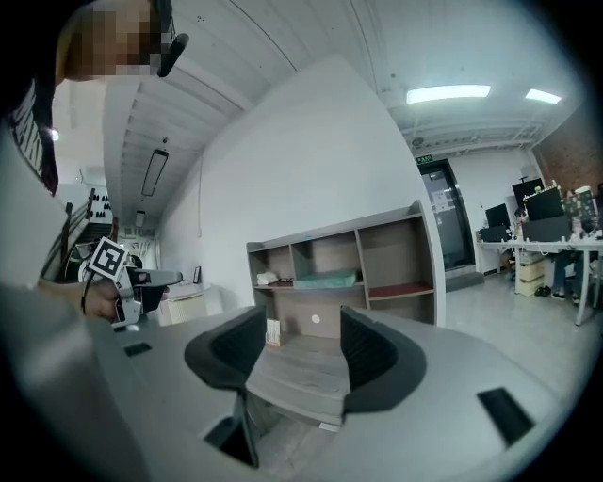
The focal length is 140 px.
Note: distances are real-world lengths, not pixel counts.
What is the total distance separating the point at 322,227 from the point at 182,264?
2.189 meters

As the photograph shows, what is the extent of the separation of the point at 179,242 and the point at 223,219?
140.0cm

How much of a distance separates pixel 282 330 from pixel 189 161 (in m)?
2.557

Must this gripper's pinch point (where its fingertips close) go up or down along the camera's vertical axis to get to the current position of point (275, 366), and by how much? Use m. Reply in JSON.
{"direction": "down", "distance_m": 0.510}

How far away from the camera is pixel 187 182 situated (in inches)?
69.97

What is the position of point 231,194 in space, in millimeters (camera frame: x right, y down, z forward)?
(-610, -382, 1120)

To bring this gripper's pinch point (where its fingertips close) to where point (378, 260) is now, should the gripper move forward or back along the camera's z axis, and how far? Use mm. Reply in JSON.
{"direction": "forward", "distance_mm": 487}

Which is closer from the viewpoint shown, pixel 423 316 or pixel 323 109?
pixel 423 316

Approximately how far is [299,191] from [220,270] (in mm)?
1005

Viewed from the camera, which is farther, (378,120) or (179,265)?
(179,265)

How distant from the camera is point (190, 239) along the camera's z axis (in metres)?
1.550

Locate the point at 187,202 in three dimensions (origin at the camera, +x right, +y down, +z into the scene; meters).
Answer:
(-1.624, -0.511, 1.669)

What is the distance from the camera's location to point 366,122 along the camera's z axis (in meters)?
0.613

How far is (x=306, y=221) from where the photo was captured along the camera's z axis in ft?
2.520

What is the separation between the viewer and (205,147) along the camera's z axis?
1.530m

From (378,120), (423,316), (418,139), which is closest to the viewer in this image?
(423,316)

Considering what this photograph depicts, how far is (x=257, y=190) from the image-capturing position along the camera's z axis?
0.959 meters

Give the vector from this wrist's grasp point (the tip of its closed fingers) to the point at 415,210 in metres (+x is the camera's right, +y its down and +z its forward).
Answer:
(0.445, -0.162, 0.350)

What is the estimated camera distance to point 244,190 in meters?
1.032

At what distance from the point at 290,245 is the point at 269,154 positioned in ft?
2.321

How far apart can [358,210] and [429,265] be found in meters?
0.381

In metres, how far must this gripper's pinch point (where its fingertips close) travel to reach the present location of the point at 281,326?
0.904

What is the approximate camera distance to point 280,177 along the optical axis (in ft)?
2.842

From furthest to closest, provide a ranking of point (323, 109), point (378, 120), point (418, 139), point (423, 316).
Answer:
point (418, 139) > point (323, 109) > point (378, 120) > point (423, 316)

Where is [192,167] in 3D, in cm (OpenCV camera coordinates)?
(-167.1, -109.5, 171.3)

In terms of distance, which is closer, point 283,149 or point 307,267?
point 307,267

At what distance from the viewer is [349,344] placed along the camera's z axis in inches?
3.00
